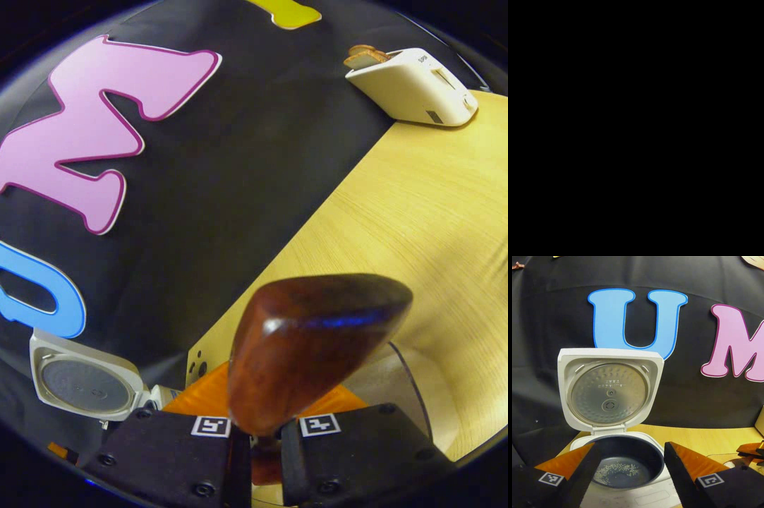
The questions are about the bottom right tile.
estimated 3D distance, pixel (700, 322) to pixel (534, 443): 99.2 cm
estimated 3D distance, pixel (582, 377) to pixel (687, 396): 42.3 cm
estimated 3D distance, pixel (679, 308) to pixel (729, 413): 56.0 cm
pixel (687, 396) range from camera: 56.0 cm
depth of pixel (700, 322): 41.3 cm
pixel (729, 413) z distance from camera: 58.0 cm
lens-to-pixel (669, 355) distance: 47.6 cm
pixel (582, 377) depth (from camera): 29.1 cm
